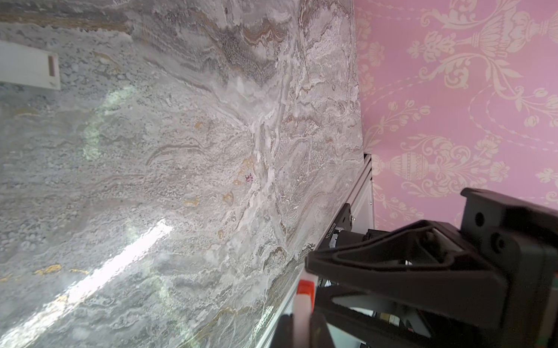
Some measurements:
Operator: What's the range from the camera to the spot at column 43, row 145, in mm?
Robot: about 150 millimetres
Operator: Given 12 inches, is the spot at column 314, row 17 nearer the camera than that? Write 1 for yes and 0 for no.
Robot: 0
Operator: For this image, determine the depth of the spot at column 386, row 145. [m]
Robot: about 0.68 metres
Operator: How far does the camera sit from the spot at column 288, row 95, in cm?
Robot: about 34 centimetres
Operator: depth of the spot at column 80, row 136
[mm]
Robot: about 163 millimetres
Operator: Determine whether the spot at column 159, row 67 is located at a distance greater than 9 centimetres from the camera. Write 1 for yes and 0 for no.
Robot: 1
